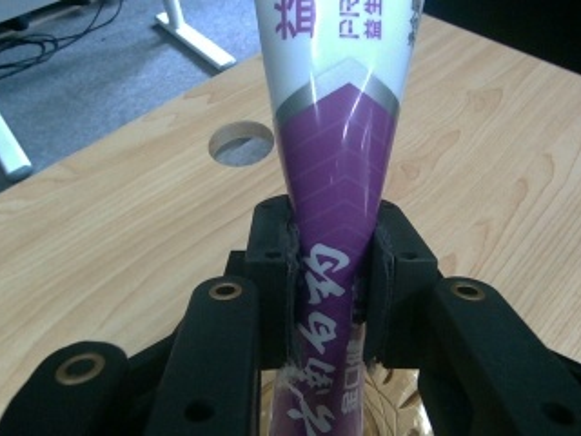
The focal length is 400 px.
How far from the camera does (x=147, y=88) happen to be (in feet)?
4.453

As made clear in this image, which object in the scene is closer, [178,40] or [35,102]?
[35,102]

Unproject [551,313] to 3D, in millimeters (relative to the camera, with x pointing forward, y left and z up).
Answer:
(209, -138, -51)

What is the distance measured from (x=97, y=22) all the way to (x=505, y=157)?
1850 millimetres

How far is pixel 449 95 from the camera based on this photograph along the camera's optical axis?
0.318 meters

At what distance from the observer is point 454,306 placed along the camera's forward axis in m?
0.070

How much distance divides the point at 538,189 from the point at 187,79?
4.346 ft

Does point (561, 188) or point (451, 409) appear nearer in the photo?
point (451, 409)

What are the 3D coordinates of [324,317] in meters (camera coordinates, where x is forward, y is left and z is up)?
(0.087, -0.007, -0.022)

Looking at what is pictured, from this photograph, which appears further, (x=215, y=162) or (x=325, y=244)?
(x=215, y=162)

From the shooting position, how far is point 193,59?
4.752ft

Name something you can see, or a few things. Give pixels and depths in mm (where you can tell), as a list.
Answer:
- tabletop (39, 264): 241 mm
- clear patterned glass (396, 404)

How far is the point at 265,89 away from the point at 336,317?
28.2 centimetres

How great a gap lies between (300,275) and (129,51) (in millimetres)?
1676

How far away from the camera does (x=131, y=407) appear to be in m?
0.063

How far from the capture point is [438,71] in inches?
13.29

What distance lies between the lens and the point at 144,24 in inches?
63.82

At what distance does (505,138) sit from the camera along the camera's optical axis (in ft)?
0.941
